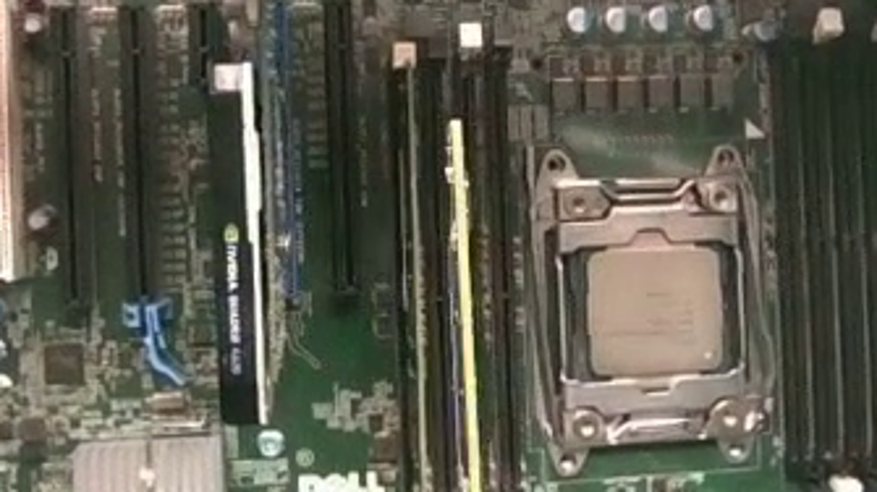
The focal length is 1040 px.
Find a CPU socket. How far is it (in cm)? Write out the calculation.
Position in the image: (645, 317)
Edges: (640, 182), (653, 443)
Span in the image = sqrt((653 - 640)^2 + (443 - 182)^2) = 261 px
Actual span: about 8.3 cm
Depth = focal length * actual span / span in the image = 1040 * 8.3 / 261 = 33.1 cm
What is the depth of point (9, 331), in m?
0.31
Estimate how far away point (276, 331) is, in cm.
25.5
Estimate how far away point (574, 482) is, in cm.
32.9
